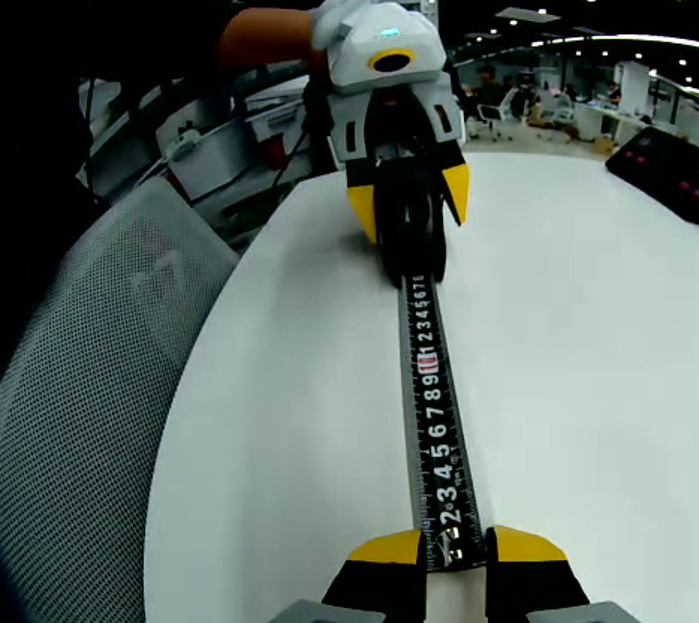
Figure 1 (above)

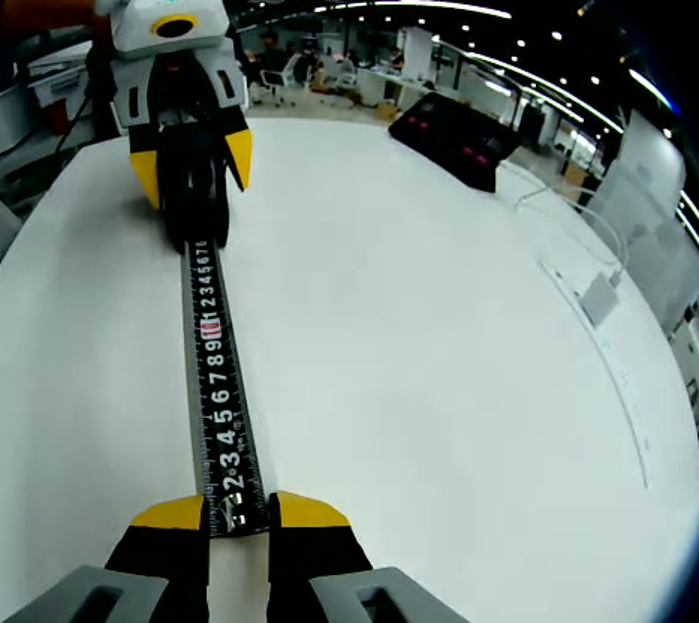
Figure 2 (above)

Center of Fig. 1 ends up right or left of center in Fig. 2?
Left
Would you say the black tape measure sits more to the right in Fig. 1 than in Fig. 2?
Yes
